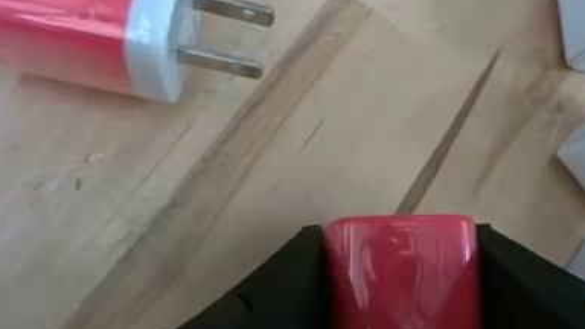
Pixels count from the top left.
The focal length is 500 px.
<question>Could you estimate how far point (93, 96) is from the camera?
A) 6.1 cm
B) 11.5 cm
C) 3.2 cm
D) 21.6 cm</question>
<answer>B</answer>
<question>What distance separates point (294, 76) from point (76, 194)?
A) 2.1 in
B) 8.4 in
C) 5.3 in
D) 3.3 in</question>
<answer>A</answer>
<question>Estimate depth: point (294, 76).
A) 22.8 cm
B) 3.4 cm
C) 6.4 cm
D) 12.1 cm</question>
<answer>D</answer>
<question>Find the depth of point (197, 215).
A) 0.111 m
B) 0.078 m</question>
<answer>A</answer>
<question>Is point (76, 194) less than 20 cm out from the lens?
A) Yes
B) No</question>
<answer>A</answer>
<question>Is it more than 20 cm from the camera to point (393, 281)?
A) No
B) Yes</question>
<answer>A</answer>
